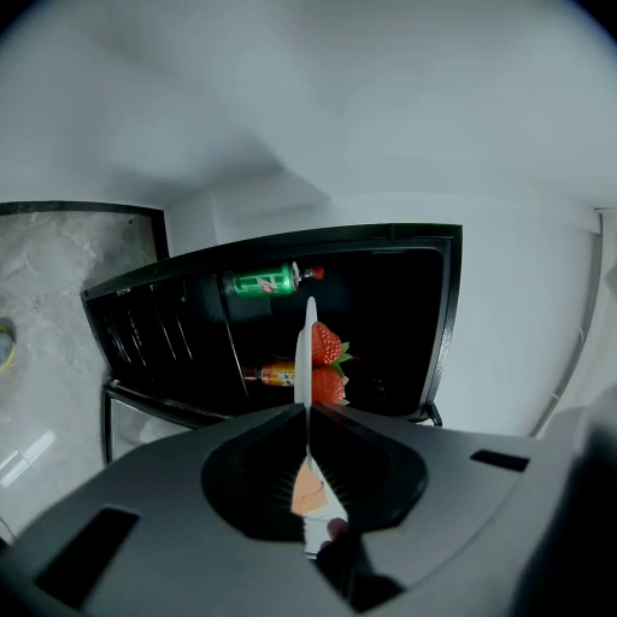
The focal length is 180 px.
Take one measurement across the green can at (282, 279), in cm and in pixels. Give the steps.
Actual size ≈ 18.0 cm
Edge pixels: (233, 289), (323, 271)
Size in pixels = √((323 - 233)² + (289 - 271)²) = 92 px
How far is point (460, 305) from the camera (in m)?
0.58
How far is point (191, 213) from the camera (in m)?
0.69
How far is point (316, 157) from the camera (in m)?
0.48
